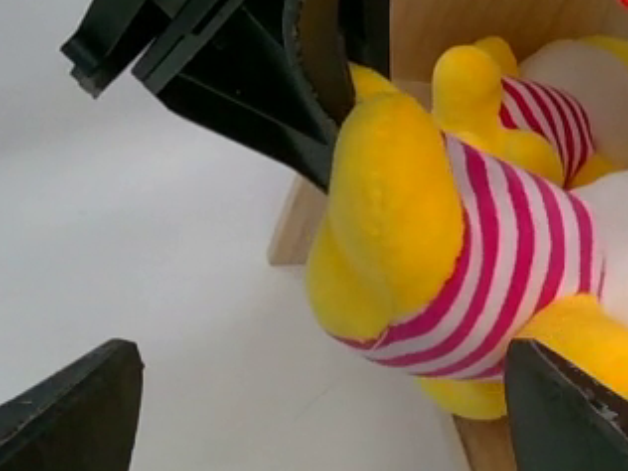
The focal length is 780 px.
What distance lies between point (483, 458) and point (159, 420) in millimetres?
274

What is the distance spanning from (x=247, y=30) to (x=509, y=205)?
83 millimetres

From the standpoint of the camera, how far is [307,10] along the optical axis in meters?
0.170

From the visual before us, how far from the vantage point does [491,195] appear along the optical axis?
0.673 feet

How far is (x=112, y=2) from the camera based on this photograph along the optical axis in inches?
7.41

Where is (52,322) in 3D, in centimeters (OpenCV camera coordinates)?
(-19.3, 6.5, 58.0)

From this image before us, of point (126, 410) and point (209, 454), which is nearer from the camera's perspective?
point (126, 410)

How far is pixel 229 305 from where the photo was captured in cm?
63.0

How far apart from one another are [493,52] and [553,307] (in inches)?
11.46

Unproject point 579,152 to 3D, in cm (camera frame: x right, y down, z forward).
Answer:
(14.7, -4.6, 42.7)

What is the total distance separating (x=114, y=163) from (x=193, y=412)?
0.799ft

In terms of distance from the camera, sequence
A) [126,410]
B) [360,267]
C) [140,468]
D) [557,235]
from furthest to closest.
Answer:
[140,468], [557,235], [360,267], [126,410]

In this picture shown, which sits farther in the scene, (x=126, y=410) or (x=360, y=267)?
(x=360, y=267)

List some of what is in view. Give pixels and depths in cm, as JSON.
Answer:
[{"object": "held toy", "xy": [501, 261], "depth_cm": 19.9}]

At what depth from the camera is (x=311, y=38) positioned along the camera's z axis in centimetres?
18.3

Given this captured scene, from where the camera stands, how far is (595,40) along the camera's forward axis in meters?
0.471

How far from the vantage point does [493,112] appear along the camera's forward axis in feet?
1.362

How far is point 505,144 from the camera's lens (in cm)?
40.3
